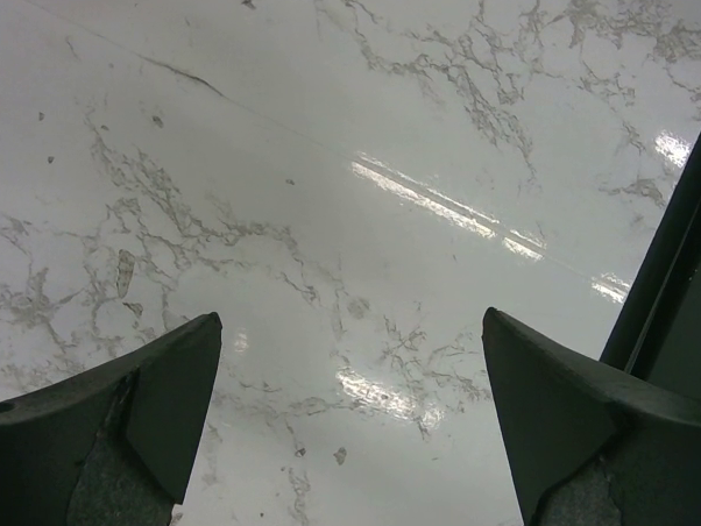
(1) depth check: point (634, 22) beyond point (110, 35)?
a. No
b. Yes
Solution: b
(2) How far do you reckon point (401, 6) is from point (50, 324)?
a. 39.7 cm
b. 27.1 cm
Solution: b
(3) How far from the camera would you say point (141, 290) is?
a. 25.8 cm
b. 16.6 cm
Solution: a
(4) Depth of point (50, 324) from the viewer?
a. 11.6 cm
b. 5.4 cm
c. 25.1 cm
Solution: c
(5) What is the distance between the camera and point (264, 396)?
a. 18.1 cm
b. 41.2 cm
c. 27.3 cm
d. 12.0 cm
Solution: c
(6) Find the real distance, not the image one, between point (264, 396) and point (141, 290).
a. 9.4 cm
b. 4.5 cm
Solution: a
